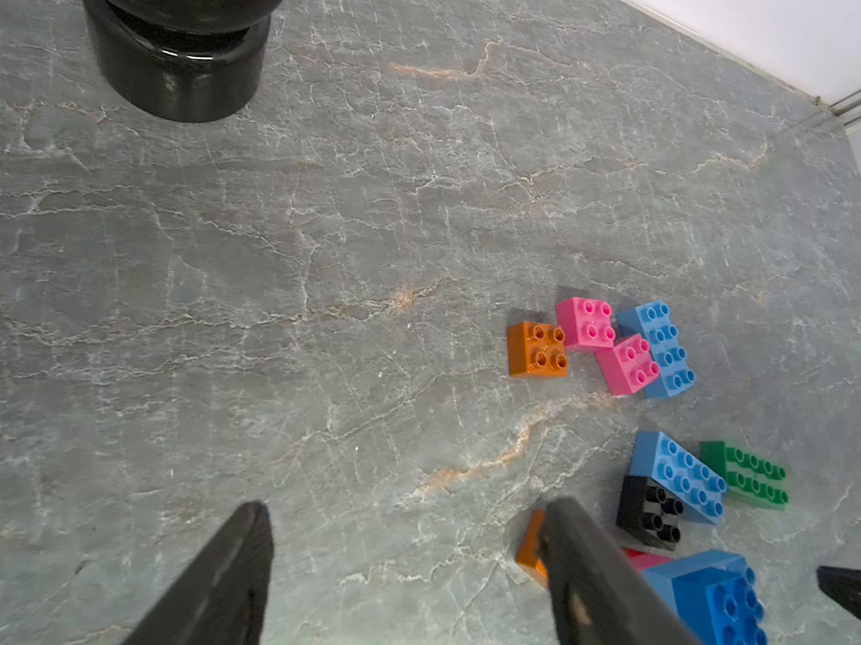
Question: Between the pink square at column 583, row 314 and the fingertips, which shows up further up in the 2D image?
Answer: the pink square at column 583, row 314

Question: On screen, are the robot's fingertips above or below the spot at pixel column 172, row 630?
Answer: above

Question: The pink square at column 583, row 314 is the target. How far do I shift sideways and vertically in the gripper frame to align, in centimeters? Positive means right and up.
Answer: (12.9, -8.8)

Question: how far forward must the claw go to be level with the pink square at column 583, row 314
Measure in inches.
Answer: 8.3

